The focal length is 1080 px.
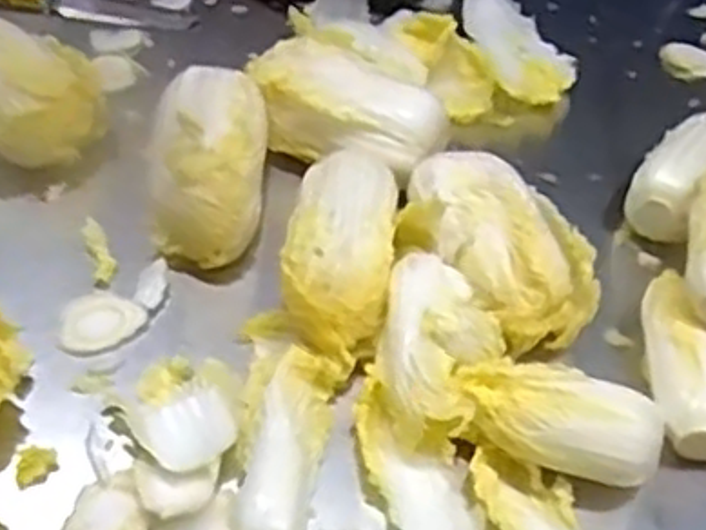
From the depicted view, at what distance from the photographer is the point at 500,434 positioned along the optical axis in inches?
22.23

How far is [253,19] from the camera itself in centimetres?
88.4

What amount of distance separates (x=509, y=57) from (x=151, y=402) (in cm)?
41.2

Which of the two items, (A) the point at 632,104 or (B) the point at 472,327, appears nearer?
(B) the point at 472,327

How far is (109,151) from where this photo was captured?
786 mm

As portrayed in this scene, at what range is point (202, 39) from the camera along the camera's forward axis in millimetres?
862

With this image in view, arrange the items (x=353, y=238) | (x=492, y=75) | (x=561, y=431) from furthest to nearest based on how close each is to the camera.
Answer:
(x=492, y=75) > (x=353, y=238) > (x=561, y=431)

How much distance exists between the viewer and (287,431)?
56.9 cm

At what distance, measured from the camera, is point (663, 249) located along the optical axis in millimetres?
696

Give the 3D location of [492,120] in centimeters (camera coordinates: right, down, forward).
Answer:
(10.4, -10.7, 79.5)

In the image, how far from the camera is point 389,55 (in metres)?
0.800

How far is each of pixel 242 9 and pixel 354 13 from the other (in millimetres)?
96

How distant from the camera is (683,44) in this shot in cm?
86.0

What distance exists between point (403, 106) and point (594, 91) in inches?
8.11

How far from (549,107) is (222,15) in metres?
0.282

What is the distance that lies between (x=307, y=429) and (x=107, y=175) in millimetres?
301

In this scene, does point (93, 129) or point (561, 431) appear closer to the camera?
point (561, 431)

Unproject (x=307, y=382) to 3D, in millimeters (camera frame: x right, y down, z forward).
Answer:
(-25, 64, 593)

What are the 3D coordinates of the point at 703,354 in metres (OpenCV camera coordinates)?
(0.188, 0.048, 0.580)

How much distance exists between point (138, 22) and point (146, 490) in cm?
45.5

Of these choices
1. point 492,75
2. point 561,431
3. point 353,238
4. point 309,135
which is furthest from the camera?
point 492,75

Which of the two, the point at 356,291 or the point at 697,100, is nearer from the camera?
the point at 356,291

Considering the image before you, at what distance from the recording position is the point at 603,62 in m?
0.853
